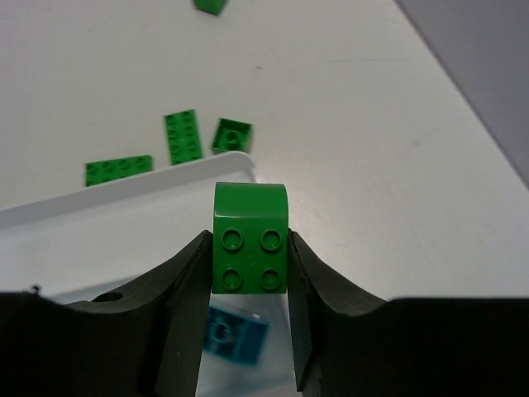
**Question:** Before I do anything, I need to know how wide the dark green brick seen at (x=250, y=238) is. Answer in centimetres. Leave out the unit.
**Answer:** 3.1

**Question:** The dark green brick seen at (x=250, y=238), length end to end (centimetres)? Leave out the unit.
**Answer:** 4.8

